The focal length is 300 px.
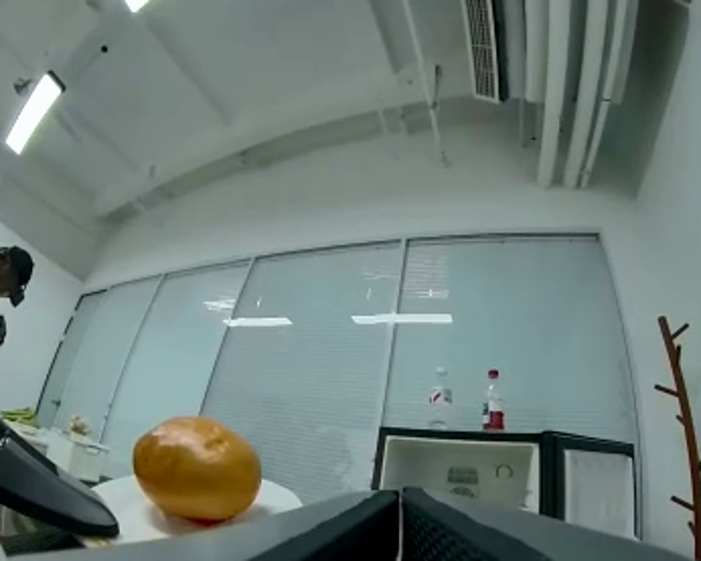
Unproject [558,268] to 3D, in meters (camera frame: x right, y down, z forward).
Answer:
(0.992, -0.093, 1.279)

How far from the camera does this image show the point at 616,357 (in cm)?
94.4

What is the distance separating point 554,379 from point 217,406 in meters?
1.668

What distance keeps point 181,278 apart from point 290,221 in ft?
3.370

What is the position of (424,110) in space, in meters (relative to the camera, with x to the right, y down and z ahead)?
(0.508, -1.290, 2.164)

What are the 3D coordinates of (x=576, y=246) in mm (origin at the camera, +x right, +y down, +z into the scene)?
(1129, -219, 1310)

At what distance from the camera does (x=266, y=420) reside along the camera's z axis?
4.534 feet

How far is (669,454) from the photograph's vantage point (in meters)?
0.625

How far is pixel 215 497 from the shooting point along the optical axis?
0.160 meters

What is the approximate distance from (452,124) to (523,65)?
39.11 inches

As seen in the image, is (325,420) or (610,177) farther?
(610,177)

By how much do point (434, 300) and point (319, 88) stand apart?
1.808 meters

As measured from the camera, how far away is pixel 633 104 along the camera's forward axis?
1.267 meters

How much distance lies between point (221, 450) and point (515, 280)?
144.5 centimetres

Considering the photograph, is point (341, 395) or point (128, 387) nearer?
point (341, 395)

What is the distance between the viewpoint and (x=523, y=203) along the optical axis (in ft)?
5.104

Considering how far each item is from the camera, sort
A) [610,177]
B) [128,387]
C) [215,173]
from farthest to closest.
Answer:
1. [215,173]
2. [128,387]
3. [610,177]

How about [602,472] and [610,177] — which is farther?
[610,177]

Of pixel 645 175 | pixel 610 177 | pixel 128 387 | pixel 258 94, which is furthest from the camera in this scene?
pixel 258 94

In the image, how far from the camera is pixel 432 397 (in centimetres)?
83.5

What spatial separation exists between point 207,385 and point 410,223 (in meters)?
1.488

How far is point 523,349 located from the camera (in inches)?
44.39

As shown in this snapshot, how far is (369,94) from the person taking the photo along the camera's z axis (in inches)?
77.34
